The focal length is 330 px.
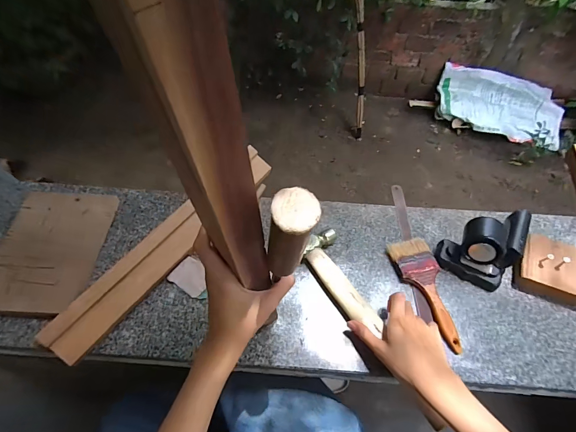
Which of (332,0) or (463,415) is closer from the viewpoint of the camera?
(463,415)

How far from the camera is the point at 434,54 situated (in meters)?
2.080

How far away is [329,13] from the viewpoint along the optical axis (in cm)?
175.9

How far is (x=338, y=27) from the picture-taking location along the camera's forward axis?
1.834 m

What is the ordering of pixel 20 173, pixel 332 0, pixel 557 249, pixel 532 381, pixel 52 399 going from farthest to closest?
pixel 20 173
pixel 332 0
pixel 52 399
pixel 557 249
pixel 532 381

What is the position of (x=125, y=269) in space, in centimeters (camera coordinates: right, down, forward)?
(-25.0, 8.2, 50.1)

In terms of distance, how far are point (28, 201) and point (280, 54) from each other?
1.689 metres

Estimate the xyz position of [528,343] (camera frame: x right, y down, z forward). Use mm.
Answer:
(361, 191, 490)

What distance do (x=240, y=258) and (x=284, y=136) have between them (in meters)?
1.969

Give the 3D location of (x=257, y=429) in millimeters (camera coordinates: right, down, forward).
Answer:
(-47, 327, 499)

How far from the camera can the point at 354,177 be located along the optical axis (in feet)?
6.350

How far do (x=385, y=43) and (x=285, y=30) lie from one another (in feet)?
2.180

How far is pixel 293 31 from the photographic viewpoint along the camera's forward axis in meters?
1.787

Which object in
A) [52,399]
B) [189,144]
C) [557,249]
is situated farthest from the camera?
[52,399]

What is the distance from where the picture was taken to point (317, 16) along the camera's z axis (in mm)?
1755

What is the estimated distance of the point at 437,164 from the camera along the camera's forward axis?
78.71 inches

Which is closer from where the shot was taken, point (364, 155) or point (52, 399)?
point (52, 399)

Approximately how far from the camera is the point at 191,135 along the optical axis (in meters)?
0.153

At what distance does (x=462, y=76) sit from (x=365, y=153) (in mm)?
836

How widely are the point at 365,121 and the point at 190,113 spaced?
6.907ft

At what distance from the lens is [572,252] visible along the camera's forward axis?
0.536 metres

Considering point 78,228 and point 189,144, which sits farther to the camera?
point 78,228

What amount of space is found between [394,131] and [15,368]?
2124 millimetres
